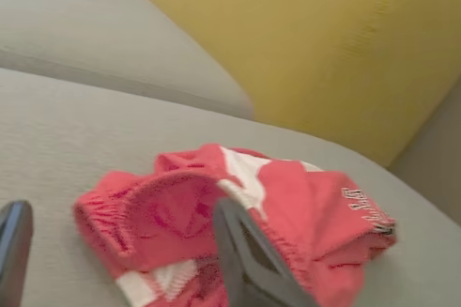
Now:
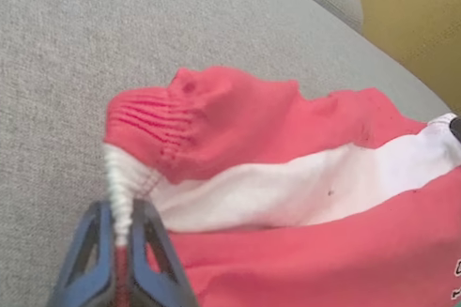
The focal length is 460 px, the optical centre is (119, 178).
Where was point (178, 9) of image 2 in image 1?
[11, 157]
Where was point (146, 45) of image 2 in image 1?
out of view
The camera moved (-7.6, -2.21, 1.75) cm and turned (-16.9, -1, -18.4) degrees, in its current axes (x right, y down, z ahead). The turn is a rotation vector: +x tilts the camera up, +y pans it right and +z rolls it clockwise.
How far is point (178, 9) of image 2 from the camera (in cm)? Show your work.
Match in image 1: (11, 157)
Lens distortion: small
With the camera's turn undone = (11, 157) rotated by (16.9, 1, 18.4) degrees = (48, -17)
Shift in x = 48 - 178 = -130 px
Pixels from centre = 48 - 119 = -71 px
Depth = (focal length * move right - pixels from centre * move ahead) / shift = (460 * (-7.6) - (-71) * 1.75) / (-130) = (-3496 - (-124.25)) / (-130) = -3371.75 / (-130) = 25.9 cm
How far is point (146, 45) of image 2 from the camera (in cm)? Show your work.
Match in image 1: out of view, so can't triangulate
Depth by eye ~ 22.5 cm
